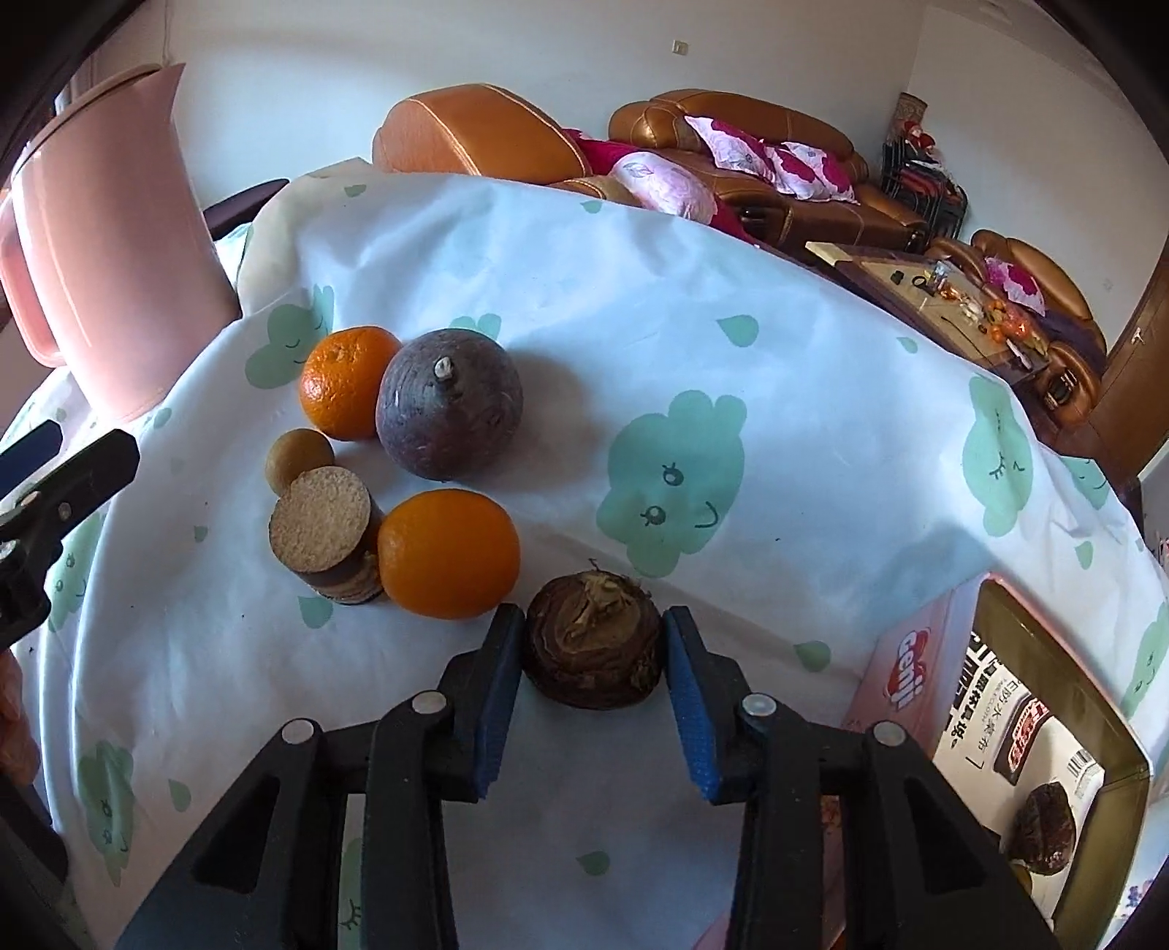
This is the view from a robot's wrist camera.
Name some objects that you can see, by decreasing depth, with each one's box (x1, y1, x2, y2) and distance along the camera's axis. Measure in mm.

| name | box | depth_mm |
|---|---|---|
| pink floral pillow | [782, 142, 858, 203] | 1832 |
| pink floral pillow | [766, 145, 831, 202] | 1680 |
| brown leather sofa | [609, 89, 927, 256] | 1589 |
| pink floral pillow | [685, 116, 774, 183] | 1523 |
| wooden coffee table | [806, 242, 1047, 395] | 1113 |
| pink floral pillow | [610, 151, 716, 224] | 912 |
| orange fruit | [300, 326, 401, 441] | 139 |
| small brown longan | [264, 428, 335, 496] | 132 |
| cork stopper | [269, 466, 372, 574] | 110 |
| orange fruit | [378, 488, 520, 620] | 106 |

